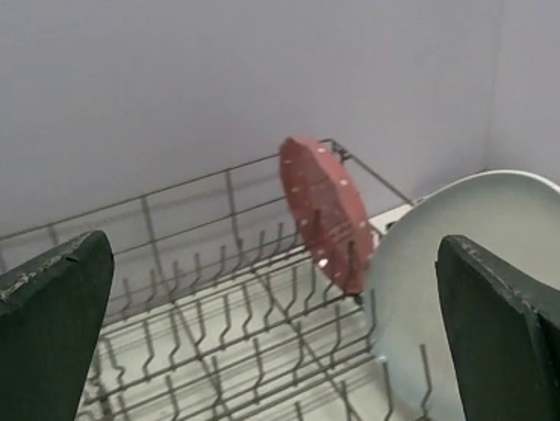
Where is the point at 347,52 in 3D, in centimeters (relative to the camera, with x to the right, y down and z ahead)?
(8.8, -20.5, 76.0)

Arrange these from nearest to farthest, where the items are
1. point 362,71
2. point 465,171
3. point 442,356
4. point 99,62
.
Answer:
point 442,356, point 99,62, point 362,71, point 465,171

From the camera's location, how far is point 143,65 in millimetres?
643

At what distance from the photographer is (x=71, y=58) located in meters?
0.604

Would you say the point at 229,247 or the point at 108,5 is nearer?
the point at 108,5

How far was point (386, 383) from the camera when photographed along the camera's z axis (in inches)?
24.43

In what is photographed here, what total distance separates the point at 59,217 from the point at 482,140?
658mm

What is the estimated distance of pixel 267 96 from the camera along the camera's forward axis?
73.4cm

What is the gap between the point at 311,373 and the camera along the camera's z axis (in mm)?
645

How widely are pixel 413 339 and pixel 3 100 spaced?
0.476 meters

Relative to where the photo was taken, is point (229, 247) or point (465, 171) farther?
point (465, 171)

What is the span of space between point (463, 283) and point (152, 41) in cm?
57.4

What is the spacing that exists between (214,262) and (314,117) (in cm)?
23.7

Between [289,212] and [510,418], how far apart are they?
2.410 feet

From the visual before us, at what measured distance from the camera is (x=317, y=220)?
0.735m

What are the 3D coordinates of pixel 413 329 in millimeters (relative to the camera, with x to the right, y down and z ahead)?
(134, 118, 594)

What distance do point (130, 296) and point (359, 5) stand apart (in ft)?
1.540

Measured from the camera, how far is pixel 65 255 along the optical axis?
4.91 inches

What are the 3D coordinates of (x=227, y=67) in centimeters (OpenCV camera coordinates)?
(-6.1, -16.8, 69.1)

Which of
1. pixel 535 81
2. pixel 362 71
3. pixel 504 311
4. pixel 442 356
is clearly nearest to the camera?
pixel 504 311

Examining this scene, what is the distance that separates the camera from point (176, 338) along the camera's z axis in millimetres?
711

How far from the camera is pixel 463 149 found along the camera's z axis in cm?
95.2

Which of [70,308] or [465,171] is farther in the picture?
[465,171]
